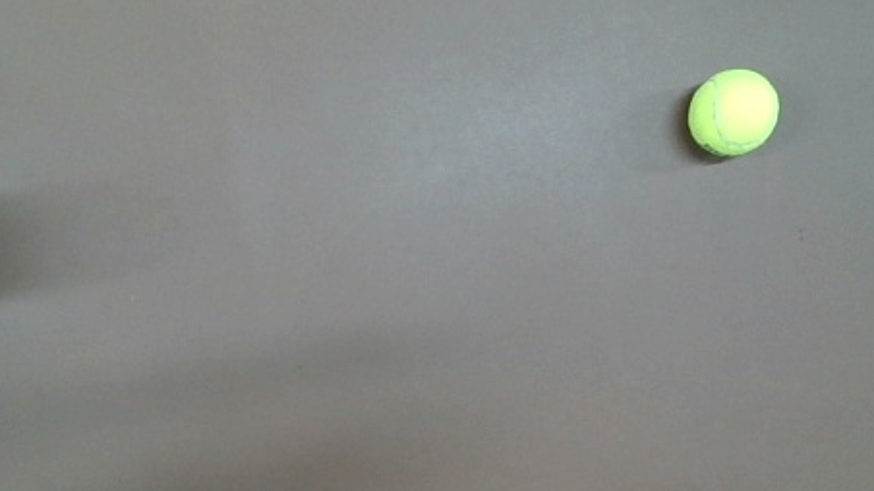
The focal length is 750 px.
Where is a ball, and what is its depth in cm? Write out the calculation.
Location: (733, 113)
Edges: (689, 112), (778, 112)
Apparent size = 778 - 689 = 89 px
True size: about 6.5 cm
Depth = focal length * true size / apparent size = 750 * 6.5 / 89 = 54.8 cm
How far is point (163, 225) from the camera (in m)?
0.629
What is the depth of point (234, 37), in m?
0.603
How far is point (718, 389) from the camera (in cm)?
66.2
